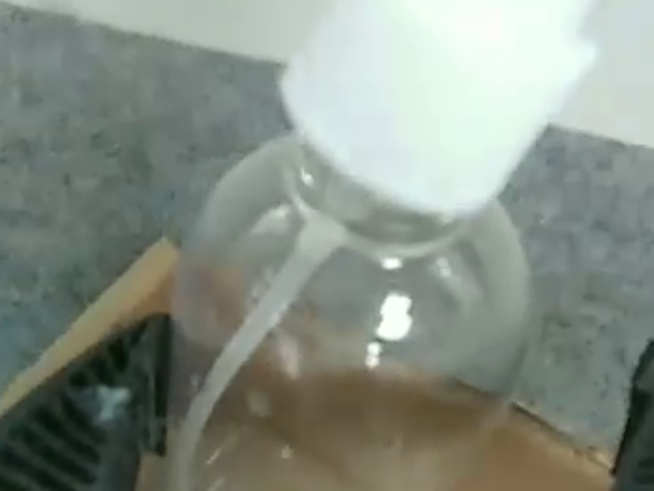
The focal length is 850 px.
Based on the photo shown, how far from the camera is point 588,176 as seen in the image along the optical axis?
0.234 m

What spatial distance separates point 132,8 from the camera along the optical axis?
0.250 meters

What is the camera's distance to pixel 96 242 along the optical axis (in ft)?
0.668

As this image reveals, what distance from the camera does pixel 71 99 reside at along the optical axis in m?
0.233

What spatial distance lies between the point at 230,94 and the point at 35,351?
0.309 feet

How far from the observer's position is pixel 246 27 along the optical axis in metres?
0.246

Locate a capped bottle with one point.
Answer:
(358, 368)

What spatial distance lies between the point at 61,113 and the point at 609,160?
0.492 feet

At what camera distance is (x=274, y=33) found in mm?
246

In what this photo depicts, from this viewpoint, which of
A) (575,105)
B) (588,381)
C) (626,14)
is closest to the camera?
(588,381)

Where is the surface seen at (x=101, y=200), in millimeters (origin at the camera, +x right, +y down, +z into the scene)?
(-56, -11, 211)

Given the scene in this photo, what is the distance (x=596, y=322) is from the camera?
0.203 metres

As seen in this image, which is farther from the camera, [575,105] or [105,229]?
[575,105]

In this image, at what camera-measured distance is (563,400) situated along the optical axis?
190 mm

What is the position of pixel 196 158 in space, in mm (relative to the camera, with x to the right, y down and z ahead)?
(-34, -23, 223)

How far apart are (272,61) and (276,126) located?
28 mm

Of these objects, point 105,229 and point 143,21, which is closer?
point 105,229
